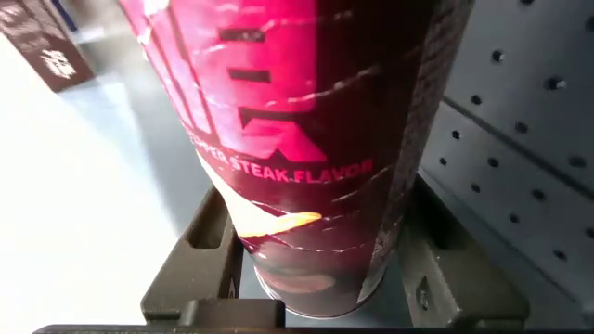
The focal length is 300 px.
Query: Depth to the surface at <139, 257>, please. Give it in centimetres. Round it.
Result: roughly 21 cm
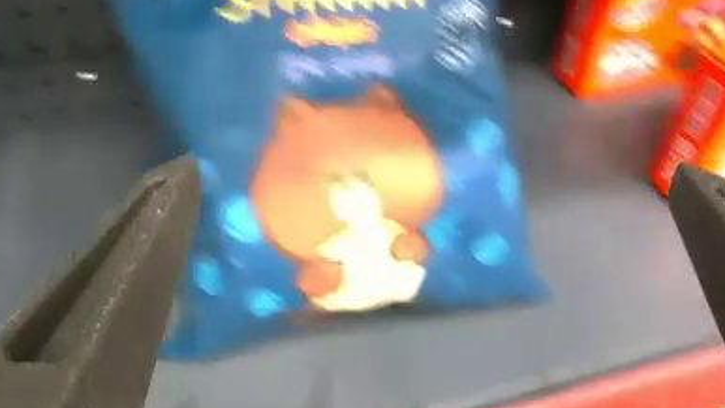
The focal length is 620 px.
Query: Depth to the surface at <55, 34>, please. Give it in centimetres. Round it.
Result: roughly 43 cm
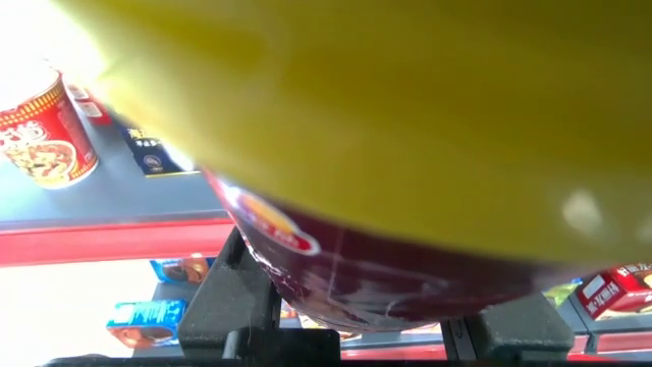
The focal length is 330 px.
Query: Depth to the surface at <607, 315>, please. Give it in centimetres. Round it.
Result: roughly 63 cm
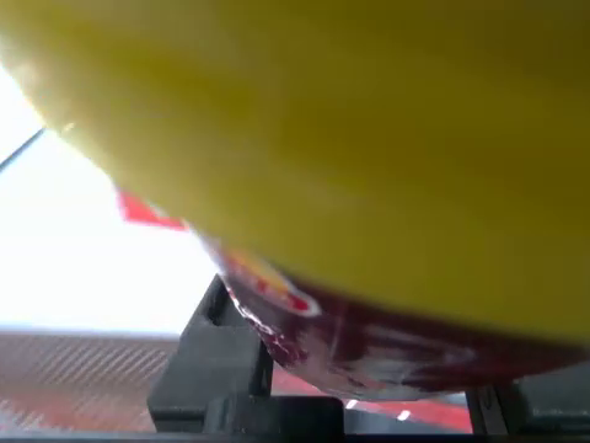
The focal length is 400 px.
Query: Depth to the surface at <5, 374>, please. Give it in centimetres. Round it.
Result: roughly 36 cm
